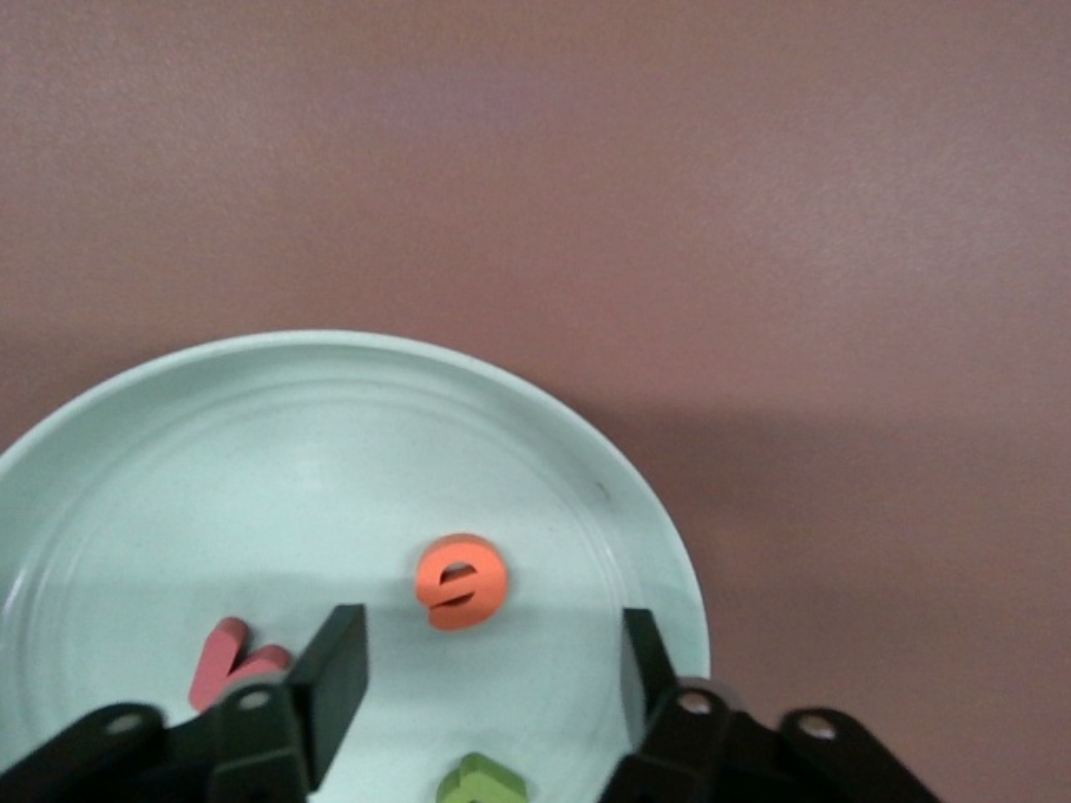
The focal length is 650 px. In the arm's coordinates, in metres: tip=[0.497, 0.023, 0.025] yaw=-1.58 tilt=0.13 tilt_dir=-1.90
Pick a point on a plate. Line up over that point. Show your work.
Plate: pixel (270, 480)
Going straight down, the gripper lands at: (492, 603)
Gap right in the image ≈ -0.058 m
Gap up in the image ≈ 0.037 m
Image right, in the arm's axes = (cos(yaw), sin(yaw)) = (cos(-1.58), sin(-1.58)) = (-0.009, -1.000)
Image up, in the arm's axes = (-sin(yaw), cos(yaw)) = (1.000, -0.009)
Move = gap right × image right + gap up × image up = -0.058 × (-0.009, -1.000) + 0.037 × (1.000, -0.009) = (0.038, 0.058) m
Target = tip + move = (0.497, 0.023) + (0.038, 0.058) = (0.535, 0.081) m
Distance to move = √(0.038² + 0.058²) = 0.069 m
Lined up before the move (within 0.02 m)? 0.069 ≥ 0.02, so no
